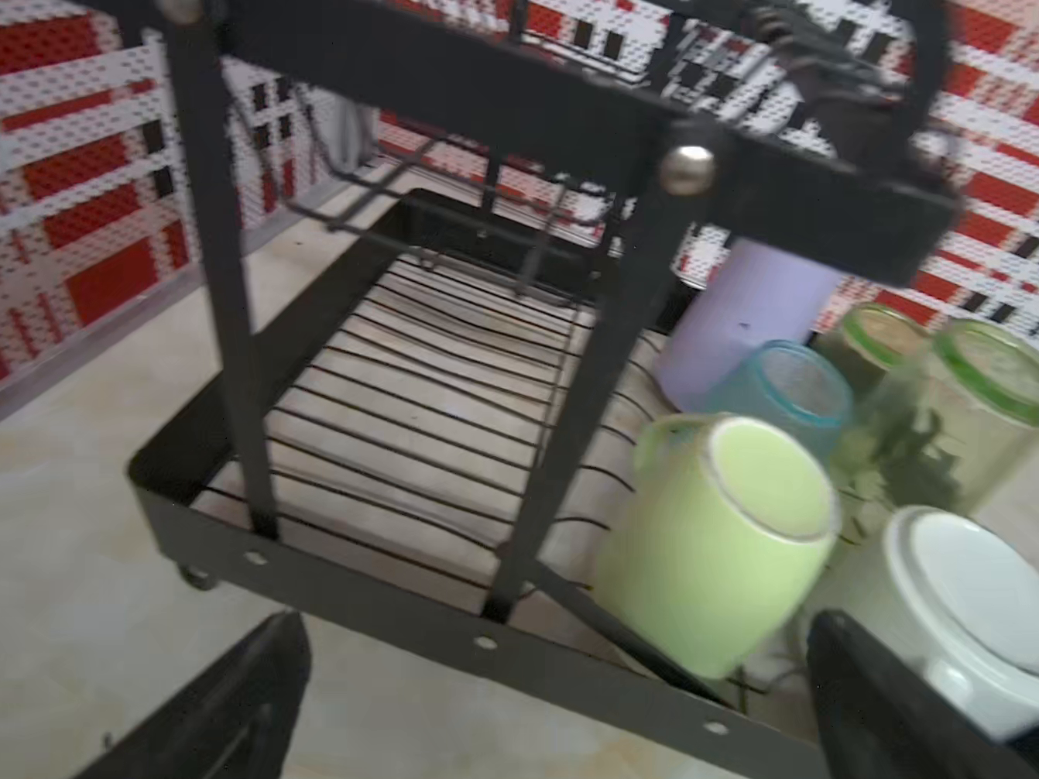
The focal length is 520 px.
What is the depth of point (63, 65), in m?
0.308
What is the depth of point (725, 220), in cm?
10.0
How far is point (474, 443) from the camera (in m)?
0.337
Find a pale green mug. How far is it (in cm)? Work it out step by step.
Location: (710, 537)
Edge pixels: (642, 637), (780, 430)
Size in the image = √((780 − 642)² + (637 − 430)²) = 249 px
True size ≈ 10.4 cm
Distance from the camera = focal length × true size ÷ size in the image = 520 × 10.4 ÷ 249 = 21.7 cm
